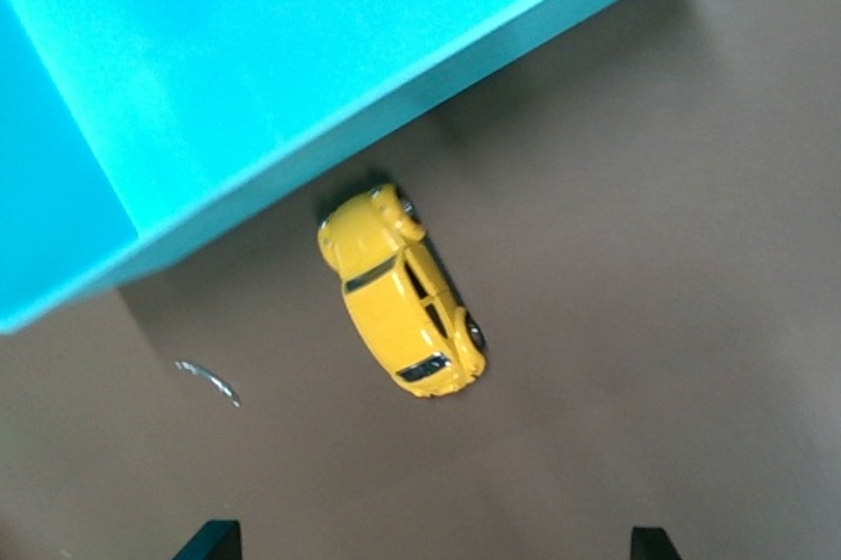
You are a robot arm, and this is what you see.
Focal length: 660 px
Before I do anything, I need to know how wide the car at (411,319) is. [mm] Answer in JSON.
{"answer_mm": 51}

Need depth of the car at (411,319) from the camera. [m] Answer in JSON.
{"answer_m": 0.31}

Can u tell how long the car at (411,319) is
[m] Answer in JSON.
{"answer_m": 0.11}

